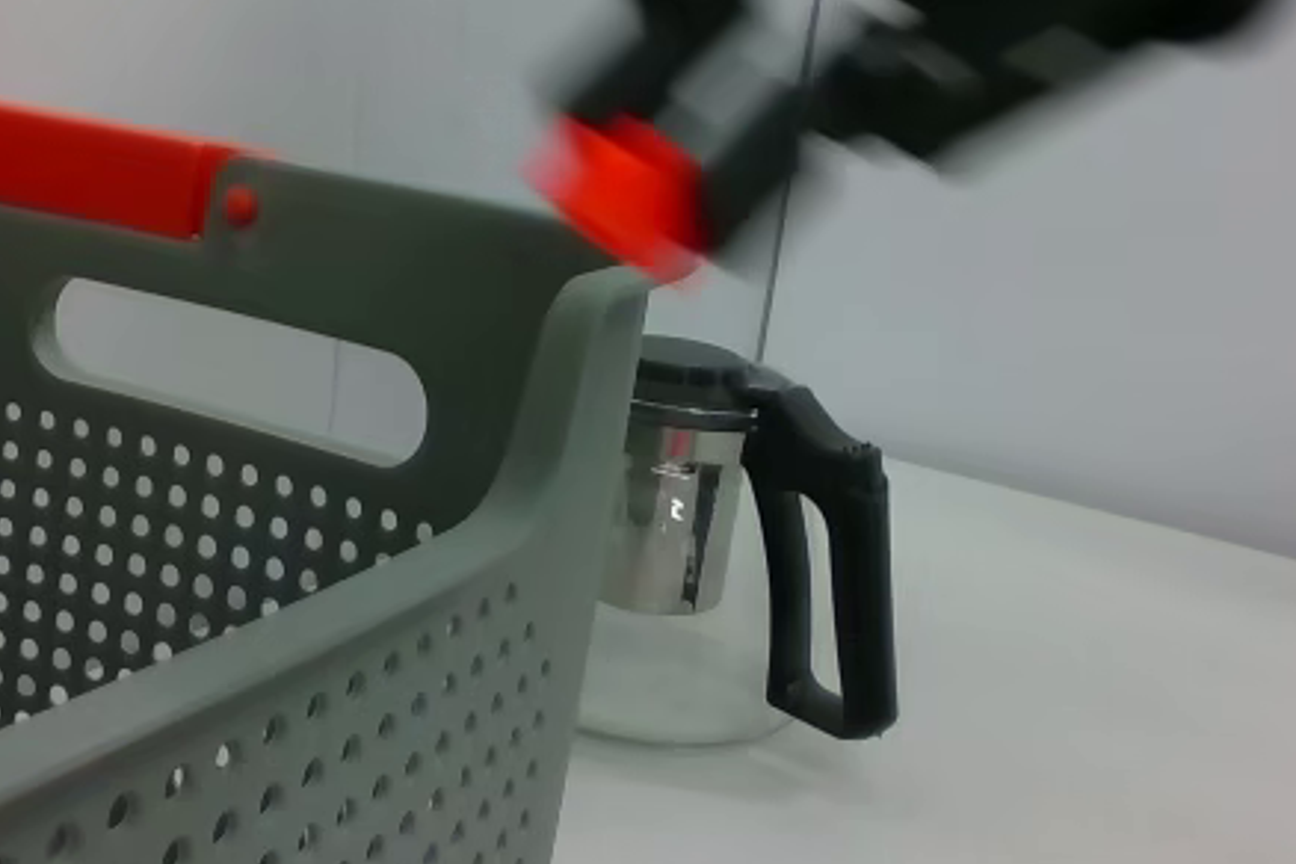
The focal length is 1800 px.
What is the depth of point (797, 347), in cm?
100.5
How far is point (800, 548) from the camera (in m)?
0.570
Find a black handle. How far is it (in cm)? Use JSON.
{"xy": [803, 454], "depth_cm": 55.1}
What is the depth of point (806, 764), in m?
0.590
